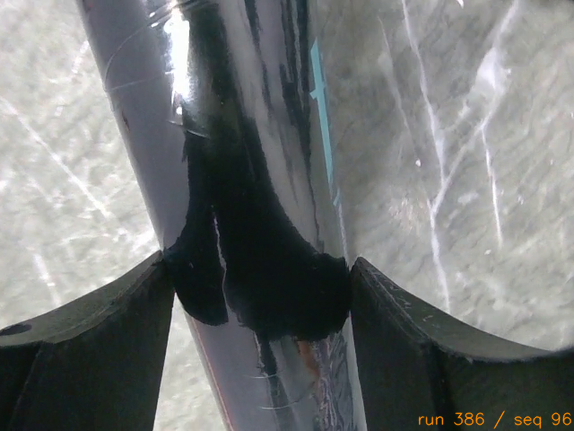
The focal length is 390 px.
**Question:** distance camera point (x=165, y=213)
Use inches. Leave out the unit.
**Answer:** 4.6

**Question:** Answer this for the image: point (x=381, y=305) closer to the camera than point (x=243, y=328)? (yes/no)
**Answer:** Yes.

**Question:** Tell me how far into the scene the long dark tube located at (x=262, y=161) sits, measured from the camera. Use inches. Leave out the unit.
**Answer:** 4.2

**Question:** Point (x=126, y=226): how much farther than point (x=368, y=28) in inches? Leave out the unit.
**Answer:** 2.0

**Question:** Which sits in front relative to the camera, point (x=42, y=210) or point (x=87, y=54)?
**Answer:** point (x=87, y=54)

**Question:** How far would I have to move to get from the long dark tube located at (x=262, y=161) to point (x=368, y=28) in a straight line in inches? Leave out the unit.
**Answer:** 3.9

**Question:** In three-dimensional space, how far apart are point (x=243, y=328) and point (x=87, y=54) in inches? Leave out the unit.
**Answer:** 6.2

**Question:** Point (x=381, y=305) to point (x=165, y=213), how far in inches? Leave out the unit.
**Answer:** 2.7

